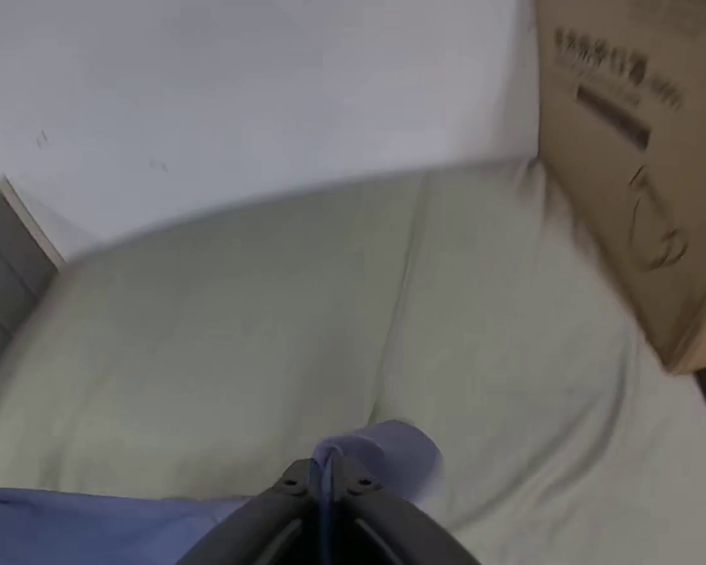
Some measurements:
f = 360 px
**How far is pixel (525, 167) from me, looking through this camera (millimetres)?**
743 mm

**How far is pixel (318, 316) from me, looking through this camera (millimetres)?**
535 mm

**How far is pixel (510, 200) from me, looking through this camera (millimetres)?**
658 mm

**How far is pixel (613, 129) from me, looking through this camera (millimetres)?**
426 mm

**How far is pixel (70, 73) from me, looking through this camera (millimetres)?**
625 mm

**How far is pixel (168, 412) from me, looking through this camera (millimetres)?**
455 mm

